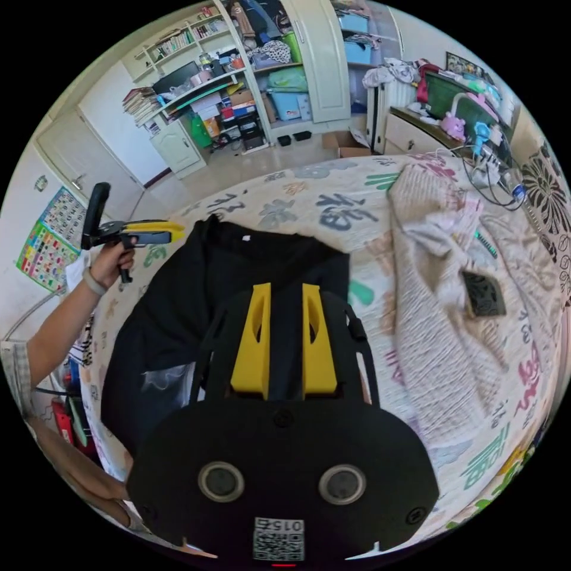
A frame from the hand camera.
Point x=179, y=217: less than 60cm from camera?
yes
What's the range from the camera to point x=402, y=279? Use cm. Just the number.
17.9
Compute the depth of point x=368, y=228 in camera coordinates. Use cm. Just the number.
25.1
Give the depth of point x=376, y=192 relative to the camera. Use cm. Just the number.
28.2
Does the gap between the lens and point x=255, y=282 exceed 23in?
no
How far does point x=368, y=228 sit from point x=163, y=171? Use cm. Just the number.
271.0
